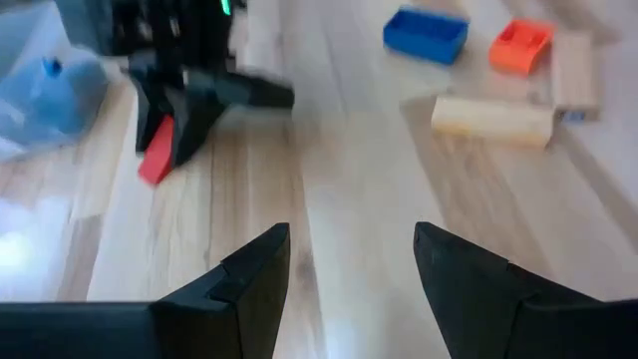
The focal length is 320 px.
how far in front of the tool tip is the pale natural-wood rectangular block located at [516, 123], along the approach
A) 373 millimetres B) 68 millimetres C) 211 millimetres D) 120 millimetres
D)
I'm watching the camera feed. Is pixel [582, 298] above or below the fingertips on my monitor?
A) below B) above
A)
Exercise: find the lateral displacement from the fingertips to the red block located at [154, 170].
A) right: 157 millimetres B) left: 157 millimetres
B)
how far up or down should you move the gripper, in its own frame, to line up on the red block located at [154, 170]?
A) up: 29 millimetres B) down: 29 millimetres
B)
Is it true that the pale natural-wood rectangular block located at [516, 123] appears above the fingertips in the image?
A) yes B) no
A)
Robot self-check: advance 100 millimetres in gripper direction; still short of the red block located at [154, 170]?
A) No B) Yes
B)
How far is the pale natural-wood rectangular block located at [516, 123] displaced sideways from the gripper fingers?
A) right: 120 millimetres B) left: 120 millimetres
A)
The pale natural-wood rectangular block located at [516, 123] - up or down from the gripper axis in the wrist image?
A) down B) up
B)
